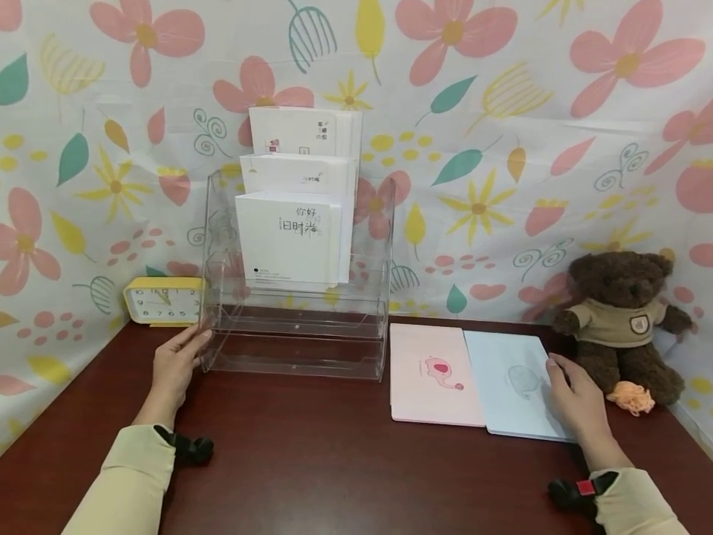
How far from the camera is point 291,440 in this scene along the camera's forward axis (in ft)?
1.661

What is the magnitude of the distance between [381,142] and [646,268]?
0.496m

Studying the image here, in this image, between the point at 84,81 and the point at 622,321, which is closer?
the point at 84,81

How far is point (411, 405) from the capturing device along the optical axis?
0.561m

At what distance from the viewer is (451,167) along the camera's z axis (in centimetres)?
56.7

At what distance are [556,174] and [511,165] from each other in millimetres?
65

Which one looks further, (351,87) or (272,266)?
(272,266)

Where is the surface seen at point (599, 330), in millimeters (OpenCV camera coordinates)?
(439, 127, 643)

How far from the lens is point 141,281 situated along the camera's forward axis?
0.701 m

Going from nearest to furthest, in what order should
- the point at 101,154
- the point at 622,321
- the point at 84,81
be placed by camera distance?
1. the point at 84,81
2. the point at 101,154
3. the point at 622,321

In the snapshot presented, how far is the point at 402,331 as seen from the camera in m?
0.714

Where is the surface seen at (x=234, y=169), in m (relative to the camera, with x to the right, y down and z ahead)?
(-0.215, -0.192, 0.616)

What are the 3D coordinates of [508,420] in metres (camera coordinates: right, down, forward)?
(0.234, 0.263, 0.547)

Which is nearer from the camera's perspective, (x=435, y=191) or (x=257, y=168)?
(x=257, y=168)

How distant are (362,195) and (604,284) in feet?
1.475

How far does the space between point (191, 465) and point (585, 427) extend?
20.91 inches

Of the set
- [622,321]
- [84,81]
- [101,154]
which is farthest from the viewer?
[622,321]

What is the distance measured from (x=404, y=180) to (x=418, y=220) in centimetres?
8.5

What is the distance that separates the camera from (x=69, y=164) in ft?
1.641

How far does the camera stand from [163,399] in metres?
0.487

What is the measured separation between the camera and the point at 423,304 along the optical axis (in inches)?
29.72

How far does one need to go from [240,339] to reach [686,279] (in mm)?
807

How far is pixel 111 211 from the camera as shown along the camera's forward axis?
59.2 centimetres
